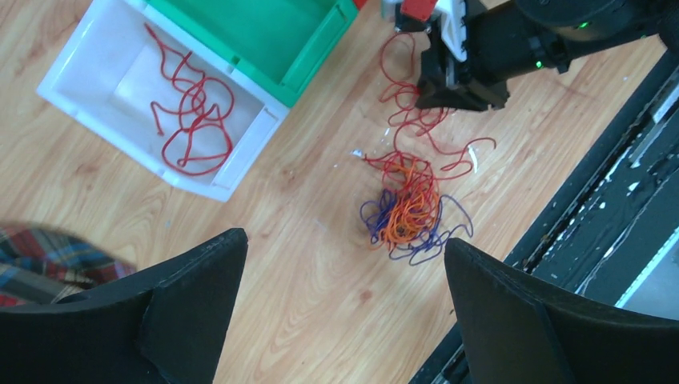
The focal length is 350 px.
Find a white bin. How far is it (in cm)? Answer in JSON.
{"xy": [102, 84], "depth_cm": 34.9}
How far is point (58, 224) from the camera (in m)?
0.390
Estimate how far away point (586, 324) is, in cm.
6.0
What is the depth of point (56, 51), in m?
0.366
